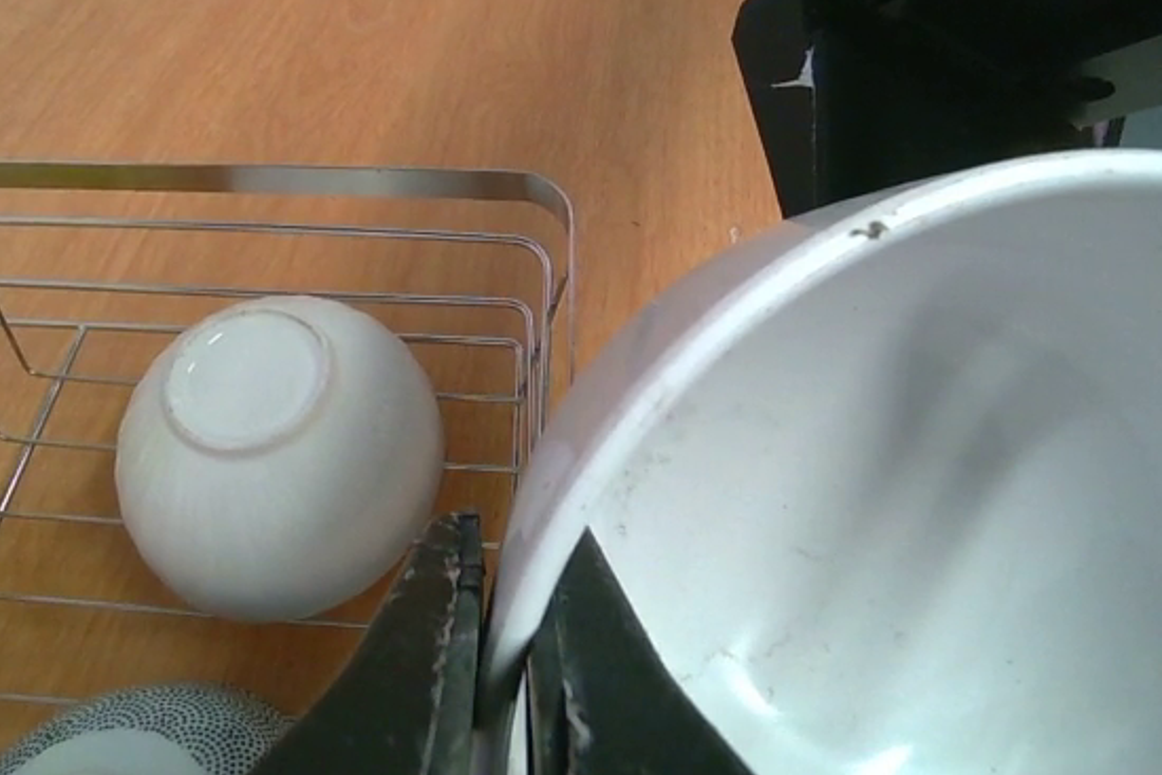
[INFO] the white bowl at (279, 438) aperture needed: 11.0 cm.
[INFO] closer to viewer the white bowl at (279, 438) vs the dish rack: The white bowl.
